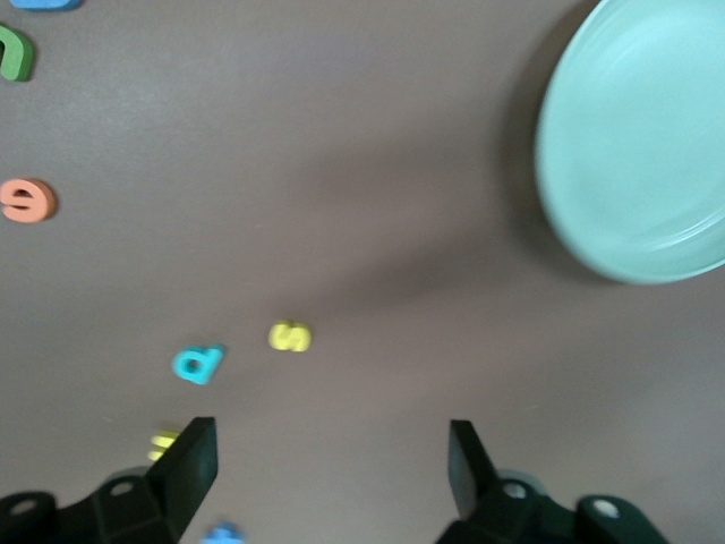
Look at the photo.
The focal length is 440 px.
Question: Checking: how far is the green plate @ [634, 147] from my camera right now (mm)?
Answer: 284 mm

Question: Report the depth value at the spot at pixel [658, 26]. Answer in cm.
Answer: 26.1 cm

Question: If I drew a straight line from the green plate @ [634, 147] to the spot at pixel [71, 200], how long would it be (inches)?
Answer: 14.1 in

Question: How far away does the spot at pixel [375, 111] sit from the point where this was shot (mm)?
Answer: 266 mm

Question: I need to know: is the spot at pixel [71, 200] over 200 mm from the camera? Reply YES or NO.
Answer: YES

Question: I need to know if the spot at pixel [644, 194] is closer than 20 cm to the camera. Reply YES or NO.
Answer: NO

